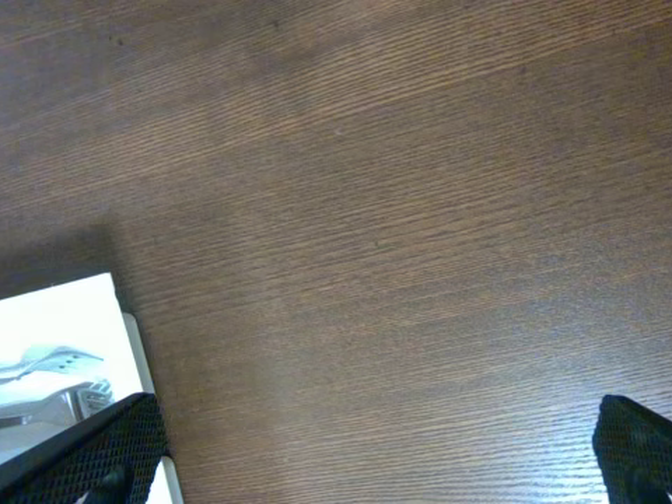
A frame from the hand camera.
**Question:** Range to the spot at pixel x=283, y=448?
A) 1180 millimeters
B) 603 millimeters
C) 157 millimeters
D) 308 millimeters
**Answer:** D

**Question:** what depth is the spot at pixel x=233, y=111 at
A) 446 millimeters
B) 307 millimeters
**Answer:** B

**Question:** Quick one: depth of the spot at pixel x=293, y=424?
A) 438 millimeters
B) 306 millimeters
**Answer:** B

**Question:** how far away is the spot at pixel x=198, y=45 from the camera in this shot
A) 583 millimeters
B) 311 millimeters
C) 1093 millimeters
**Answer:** B

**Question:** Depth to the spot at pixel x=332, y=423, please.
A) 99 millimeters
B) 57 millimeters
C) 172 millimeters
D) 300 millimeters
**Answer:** D

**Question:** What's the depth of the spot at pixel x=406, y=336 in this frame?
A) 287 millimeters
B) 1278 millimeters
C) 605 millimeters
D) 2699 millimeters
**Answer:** A

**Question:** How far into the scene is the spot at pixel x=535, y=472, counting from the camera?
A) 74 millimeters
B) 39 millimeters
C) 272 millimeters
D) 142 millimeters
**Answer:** C

